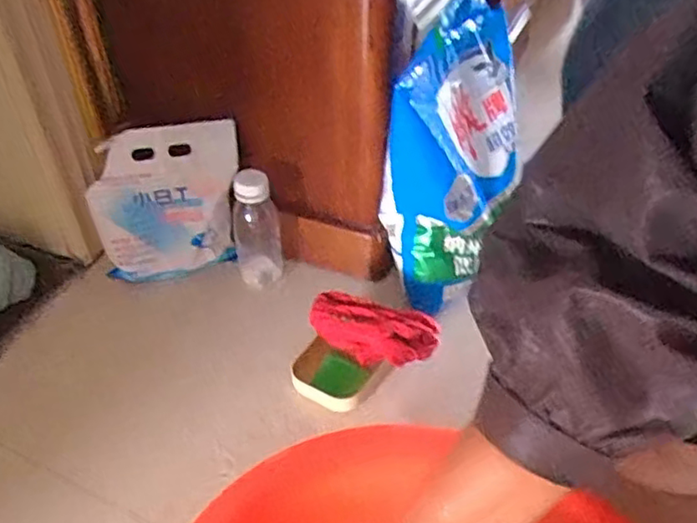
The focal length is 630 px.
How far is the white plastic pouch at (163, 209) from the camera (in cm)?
82.3
